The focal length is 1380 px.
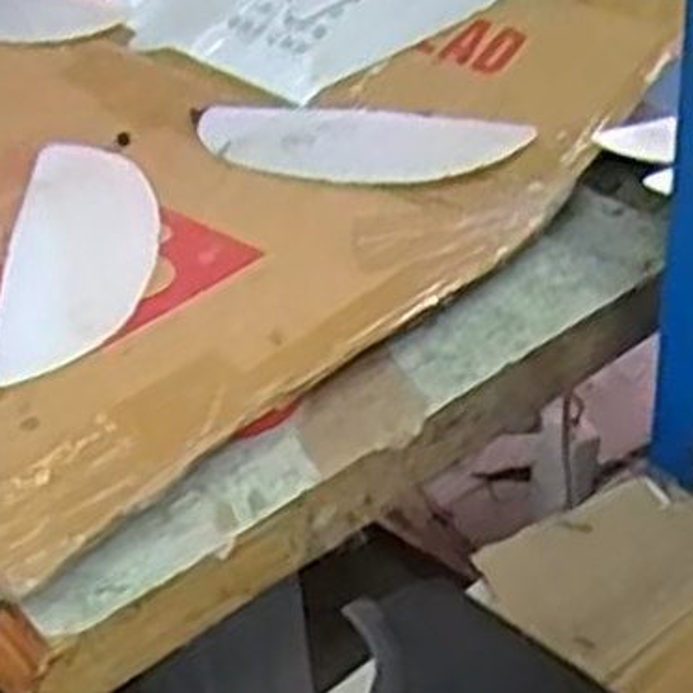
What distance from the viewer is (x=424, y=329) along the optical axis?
630 mm

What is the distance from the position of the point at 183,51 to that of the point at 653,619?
46.2cm

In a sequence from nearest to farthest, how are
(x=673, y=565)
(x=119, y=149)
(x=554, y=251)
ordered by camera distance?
1. (x=673, y=565)
2. (x=554, y=251)
3. (x=119, y=149)

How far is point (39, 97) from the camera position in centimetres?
81.6

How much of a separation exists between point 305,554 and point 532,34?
1.121 feet

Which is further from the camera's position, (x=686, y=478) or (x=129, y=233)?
(x=129, y=233)

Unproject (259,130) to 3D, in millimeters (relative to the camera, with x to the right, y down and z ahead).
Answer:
(-48, -119, 761)

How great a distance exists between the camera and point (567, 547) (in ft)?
1.916

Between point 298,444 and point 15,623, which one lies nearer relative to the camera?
point 15,623

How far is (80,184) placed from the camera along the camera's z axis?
741 millimetres

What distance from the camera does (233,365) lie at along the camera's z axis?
1.956ft

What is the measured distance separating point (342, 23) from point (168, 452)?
0.355m

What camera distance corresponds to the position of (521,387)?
2.078ft

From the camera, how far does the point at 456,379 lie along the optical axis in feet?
2.000

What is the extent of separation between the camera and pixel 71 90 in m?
0.824

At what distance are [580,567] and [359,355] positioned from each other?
13.2 centimetres

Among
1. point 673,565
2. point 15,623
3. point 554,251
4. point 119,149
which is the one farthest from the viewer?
point 119,149

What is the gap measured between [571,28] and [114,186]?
10.43 inches

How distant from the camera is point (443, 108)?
0.750 m

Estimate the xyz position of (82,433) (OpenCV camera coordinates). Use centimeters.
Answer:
(-10.9, 3.6, 57.3)

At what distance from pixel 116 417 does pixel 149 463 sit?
0.035 m

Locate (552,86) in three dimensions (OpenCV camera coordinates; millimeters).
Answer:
(112, -141, 745)

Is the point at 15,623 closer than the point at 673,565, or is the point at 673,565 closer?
the point at 15,623
